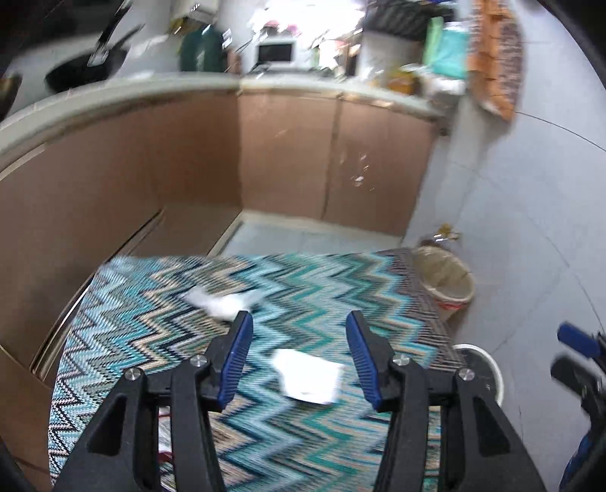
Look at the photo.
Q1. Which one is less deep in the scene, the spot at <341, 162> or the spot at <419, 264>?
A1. spot at <419, 264>

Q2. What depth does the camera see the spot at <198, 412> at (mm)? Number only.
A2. 52

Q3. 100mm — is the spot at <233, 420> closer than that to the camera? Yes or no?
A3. No

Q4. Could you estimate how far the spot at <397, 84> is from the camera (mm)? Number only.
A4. 993

